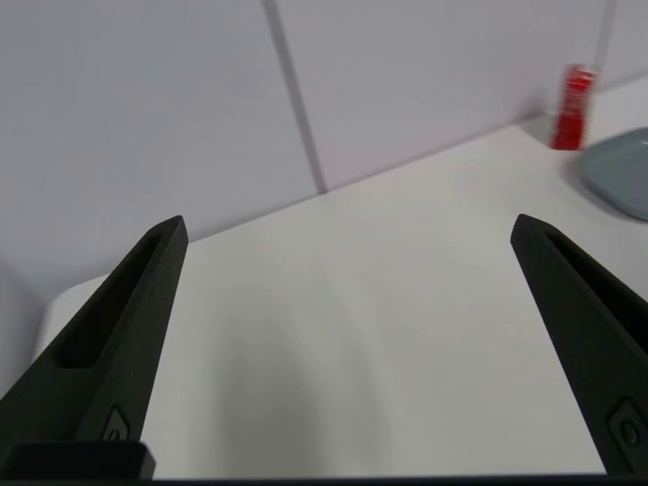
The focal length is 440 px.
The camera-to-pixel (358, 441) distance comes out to 34.0 centimeters.
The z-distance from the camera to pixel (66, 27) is 39.0 centimeters.
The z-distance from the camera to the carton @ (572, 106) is 51.5 centimeters.
